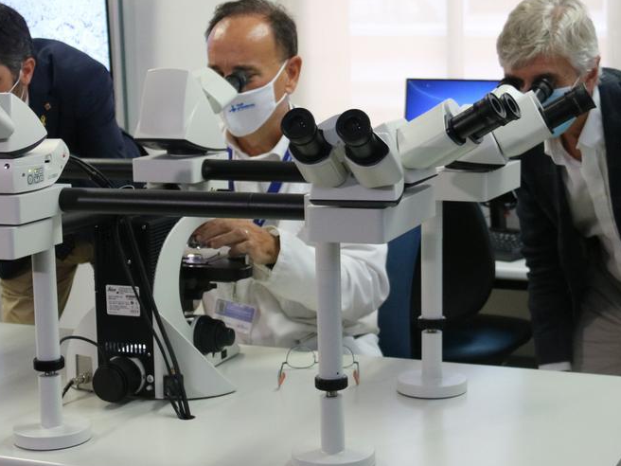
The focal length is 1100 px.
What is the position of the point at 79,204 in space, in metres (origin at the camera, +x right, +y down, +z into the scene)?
(-0.32, -0.04, 1.55)

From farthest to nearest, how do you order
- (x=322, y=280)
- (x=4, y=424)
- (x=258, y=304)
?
1. (x=258, y=304)
2. (x=4, y=424)
3. (x=322, y=280)

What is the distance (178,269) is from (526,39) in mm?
781

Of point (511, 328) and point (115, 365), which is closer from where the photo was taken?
point (115, 365)

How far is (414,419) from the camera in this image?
1665 mm

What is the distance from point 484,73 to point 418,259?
4.80 feet

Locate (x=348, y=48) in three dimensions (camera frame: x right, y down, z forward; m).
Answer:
(0.15, -0.70, 4.17)

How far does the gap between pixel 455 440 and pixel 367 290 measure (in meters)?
0.66

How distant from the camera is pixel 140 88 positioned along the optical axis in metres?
4.42

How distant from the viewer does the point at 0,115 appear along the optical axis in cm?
146

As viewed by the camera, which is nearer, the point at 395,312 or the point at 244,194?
the point at 244,194

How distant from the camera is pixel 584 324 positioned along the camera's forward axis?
2.44 m

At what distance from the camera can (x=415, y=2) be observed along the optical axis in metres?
4.05

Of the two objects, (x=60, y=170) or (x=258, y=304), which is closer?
(x=60, y=170)

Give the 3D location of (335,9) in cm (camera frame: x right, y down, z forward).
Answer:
(10, -84, 416)

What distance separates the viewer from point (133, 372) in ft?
5.70

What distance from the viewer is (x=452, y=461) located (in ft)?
4.89

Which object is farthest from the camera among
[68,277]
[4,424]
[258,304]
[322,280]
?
[68,277]

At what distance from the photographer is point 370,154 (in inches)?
51.5

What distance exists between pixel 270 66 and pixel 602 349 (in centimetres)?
94

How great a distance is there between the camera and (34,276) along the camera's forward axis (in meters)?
1.59

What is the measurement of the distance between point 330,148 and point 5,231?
48 cm

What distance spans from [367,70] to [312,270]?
2.28 metres
